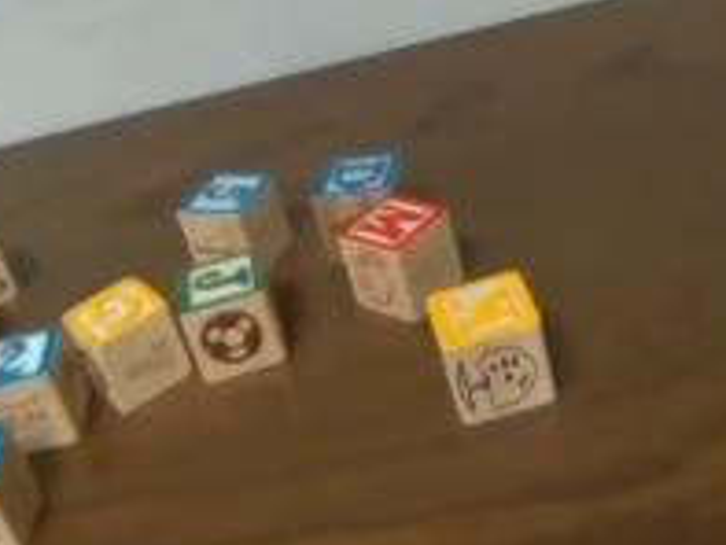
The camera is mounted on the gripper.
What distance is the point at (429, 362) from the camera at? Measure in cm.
39.8
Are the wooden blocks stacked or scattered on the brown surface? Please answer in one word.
Scattered
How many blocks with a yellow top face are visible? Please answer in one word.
Two
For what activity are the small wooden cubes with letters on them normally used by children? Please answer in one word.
Playing
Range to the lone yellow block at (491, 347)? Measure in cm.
35.5
